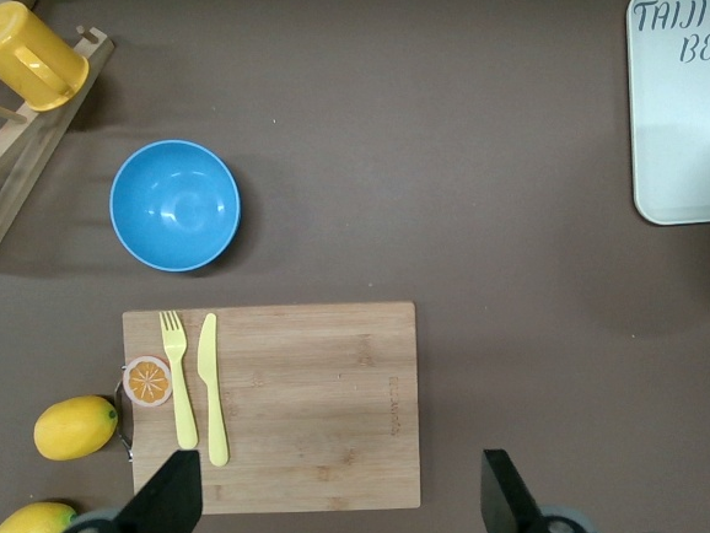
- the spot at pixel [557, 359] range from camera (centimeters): 54
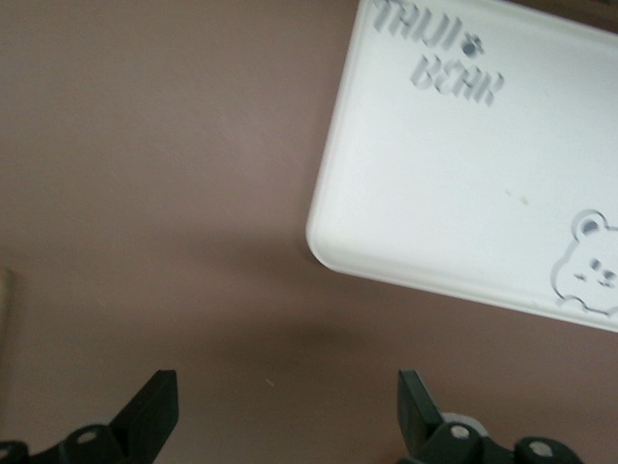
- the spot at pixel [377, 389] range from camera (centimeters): 38
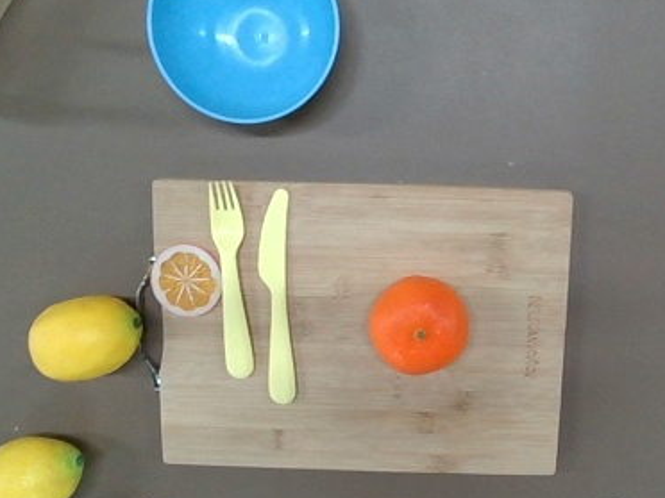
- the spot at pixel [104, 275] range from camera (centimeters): 59
